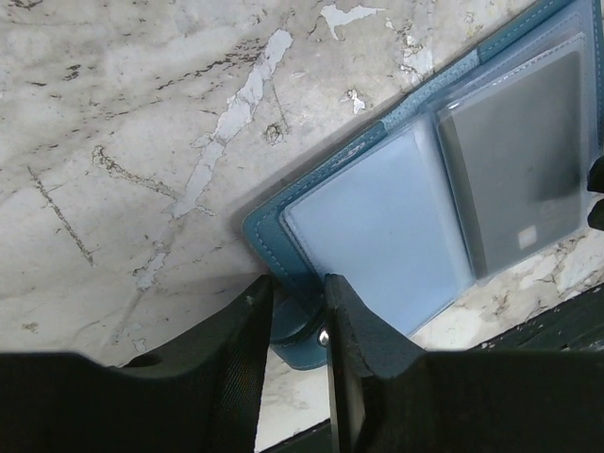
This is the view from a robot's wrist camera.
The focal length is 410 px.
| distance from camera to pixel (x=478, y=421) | 3.0 cm. |
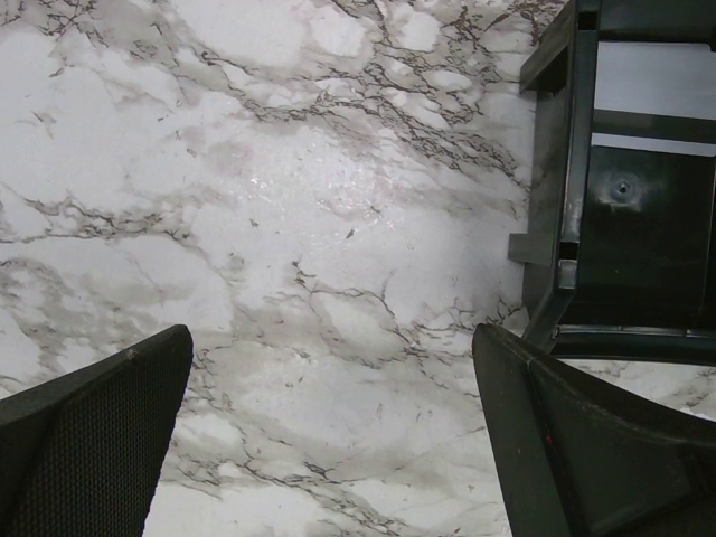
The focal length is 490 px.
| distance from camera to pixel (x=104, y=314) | 28.7 cm. |
